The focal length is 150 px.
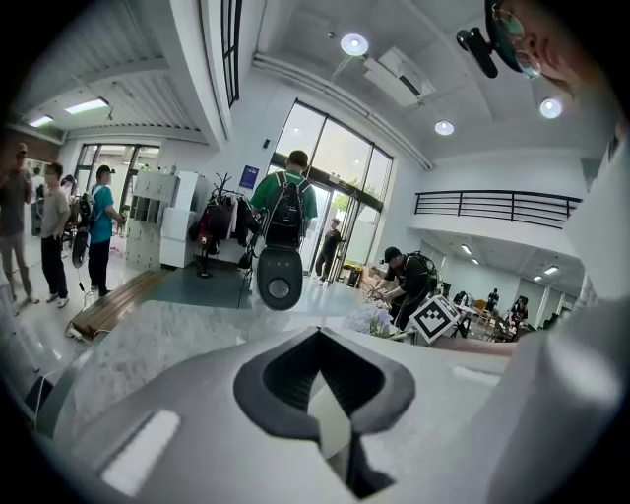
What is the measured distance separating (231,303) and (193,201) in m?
1.923

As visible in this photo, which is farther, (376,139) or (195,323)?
(376,139)

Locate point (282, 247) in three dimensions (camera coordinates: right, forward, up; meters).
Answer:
(-0.253, 1.085, 0.046)

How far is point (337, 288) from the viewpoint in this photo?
3593 mm

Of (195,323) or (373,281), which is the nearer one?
(195,323)

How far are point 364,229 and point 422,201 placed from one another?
2367mm

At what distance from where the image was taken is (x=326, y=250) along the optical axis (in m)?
3.639

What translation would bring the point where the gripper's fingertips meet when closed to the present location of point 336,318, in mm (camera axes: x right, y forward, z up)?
(92, 598, -272)

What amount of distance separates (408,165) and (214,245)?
5.786 meters

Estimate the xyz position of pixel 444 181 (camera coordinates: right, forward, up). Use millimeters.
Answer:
(4002, 3515, 2257)

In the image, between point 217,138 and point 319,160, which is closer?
point 217,138

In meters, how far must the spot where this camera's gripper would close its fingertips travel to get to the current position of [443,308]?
0.255

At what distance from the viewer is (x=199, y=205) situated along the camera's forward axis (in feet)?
7.631

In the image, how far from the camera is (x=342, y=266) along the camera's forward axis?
4.176 metres

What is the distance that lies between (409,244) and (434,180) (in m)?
2.350

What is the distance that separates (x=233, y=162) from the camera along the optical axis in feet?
8.110

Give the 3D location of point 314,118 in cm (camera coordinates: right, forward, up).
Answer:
(-4.2, 304.0, 347.6)

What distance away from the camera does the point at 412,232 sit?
4.656 meters

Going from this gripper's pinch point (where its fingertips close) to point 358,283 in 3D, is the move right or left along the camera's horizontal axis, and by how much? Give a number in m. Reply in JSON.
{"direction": "right", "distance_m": 1.203}

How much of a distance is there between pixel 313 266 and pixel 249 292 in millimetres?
1986

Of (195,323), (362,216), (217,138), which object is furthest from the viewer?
(362,216)

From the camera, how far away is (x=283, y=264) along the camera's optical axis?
1068 millimetres

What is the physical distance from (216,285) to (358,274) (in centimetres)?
342.0

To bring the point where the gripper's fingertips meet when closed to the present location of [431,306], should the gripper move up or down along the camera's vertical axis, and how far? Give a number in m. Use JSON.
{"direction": "down", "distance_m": 0.048}

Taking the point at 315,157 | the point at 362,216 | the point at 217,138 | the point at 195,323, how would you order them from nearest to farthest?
the point at 195,323 < the point at 217,138 < the point at 315,157 < the point at 362,216

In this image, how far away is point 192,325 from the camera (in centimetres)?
37.2

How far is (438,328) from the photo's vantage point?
20.8cm
